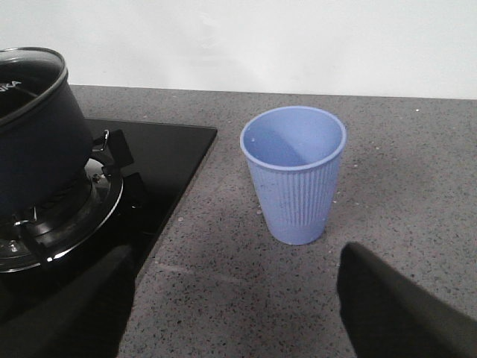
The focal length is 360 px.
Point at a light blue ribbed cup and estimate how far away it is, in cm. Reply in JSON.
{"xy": [292, 145], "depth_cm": 33.2}
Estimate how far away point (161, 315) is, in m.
0.304
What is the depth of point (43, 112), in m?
0.296
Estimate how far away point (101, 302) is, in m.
0.086
